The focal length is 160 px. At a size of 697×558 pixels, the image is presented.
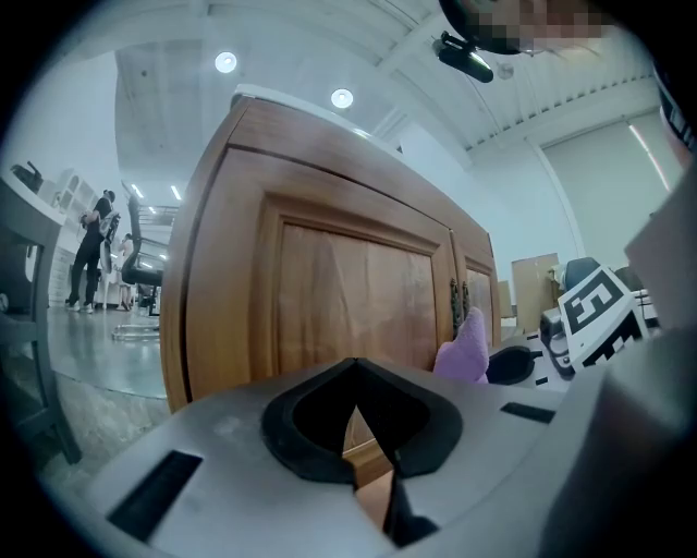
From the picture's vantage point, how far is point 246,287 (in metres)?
0.082

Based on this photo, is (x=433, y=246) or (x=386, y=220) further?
(x=433, y=246)

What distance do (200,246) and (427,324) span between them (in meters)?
0.204

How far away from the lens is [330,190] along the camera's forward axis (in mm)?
123

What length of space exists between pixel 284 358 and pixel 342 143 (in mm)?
196

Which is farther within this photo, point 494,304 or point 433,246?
point 494,304

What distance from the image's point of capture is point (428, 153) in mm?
2659

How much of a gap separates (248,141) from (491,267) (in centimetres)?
50.5

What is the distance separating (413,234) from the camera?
0.173 metres

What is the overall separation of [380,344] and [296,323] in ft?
0.241

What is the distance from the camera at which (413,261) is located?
17.2cm

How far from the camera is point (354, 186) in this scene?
13.8cm

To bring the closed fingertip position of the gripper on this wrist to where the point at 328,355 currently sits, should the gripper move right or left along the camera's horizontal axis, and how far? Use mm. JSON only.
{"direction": "left", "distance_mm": 25}

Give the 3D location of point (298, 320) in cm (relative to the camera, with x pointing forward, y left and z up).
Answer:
(10.2, 3.5, -2.8)

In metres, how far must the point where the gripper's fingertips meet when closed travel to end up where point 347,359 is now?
0.012

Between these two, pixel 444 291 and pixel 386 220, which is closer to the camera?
pixel 386 220

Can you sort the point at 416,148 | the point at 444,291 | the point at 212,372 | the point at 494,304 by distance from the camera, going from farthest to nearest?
the point at 416,148, the point at 494,304, the point at 444,291, the point at 212,372

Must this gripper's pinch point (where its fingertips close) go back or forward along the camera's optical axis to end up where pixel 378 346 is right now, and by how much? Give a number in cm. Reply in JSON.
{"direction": "forward", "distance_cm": 2.1}

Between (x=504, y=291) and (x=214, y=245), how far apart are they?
2.554m

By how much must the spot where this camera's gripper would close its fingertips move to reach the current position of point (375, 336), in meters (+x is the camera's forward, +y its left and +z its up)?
(0.021, -0.011, 0.005)

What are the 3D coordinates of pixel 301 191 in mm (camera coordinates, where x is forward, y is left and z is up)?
(109, 38, 64)

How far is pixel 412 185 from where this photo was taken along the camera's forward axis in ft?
0.629

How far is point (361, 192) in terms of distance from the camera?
141 millimetres

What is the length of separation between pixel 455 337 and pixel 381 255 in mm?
146

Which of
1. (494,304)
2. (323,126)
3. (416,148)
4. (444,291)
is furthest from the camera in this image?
(416,148)

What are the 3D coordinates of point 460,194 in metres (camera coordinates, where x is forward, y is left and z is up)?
(2.215, -1.740, 1.350)

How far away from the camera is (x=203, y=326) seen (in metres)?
0.066
